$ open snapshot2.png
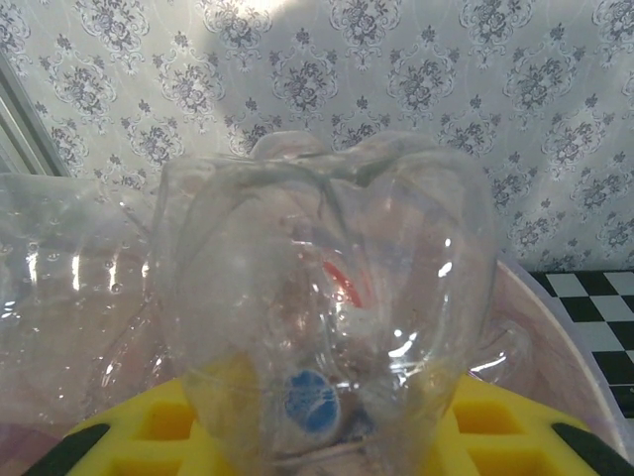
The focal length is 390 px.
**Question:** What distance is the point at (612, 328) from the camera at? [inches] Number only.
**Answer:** 18.2

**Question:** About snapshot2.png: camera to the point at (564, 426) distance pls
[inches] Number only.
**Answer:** 2.5

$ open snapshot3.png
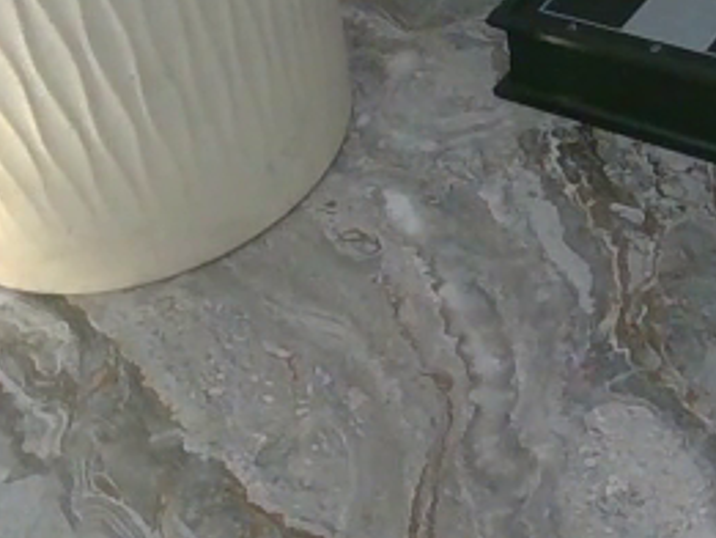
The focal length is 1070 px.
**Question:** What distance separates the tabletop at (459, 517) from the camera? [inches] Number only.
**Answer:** 14.3

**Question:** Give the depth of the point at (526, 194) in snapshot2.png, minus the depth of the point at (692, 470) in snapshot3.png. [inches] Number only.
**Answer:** 4.3

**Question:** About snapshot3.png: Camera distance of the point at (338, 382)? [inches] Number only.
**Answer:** 16.4

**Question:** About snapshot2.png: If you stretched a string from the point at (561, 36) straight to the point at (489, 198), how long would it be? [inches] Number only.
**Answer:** 7.0

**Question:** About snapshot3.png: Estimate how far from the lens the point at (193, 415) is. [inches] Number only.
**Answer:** 16.4

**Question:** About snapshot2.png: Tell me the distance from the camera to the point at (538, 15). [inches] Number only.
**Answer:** 13.4

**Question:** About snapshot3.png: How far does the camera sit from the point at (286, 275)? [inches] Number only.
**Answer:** 18.2

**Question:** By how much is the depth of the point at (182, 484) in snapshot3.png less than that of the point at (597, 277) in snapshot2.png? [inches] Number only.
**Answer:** 5.0

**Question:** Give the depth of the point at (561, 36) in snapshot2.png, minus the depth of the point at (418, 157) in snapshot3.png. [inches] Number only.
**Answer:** -5.9

